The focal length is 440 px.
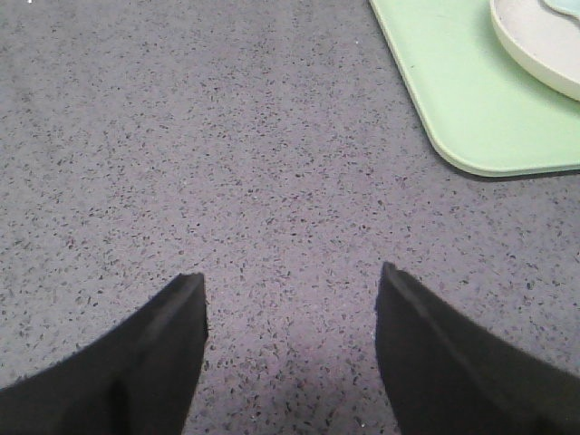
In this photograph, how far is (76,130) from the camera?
29.8 cm

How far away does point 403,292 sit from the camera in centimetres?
10.1

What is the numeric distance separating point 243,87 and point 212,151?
0.217 ft

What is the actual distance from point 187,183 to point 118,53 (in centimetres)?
14.6

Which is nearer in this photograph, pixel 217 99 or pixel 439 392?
pixel 439 392

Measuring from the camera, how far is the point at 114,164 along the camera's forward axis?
0.919 feet

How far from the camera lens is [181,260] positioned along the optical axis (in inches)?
9.47

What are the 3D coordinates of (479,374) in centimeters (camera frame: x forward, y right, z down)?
(7.0, 3.0, 2.8)

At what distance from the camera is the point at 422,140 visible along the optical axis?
0.297 m

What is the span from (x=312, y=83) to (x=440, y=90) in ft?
0.309

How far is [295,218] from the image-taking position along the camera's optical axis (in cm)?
25.8

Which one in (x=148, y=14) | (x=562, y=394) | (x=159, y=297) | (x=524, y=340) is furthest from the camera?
(x=148, y=14)

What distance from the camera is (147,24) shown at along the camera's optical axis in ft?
1.221

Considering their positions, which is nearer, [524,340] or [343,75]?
[524,340]

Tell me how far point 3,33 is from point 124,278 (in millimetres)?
261

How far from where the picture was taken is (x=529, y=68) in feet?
1.034

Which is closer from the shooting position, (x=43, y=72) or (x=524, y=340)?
(x=524, y=340)

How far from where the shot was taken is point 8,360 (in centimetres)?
20.8

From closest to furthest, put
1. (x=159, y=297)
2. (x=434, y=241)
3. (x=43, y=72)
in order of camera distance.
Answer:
(x=159, y=297) < (x=434, y=241) < (x=43, y=72)

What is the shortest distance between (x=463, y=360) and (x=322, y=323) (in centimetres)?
15.1

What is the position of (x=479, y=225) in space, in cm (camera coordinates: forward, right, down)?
(25.8, 10.9, 1.6)

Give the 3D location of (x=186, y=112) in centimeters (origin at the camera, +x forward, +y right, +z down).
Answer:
(31.0, -7.3, -5.9)

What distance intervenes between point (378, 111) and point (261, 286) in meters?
0.156
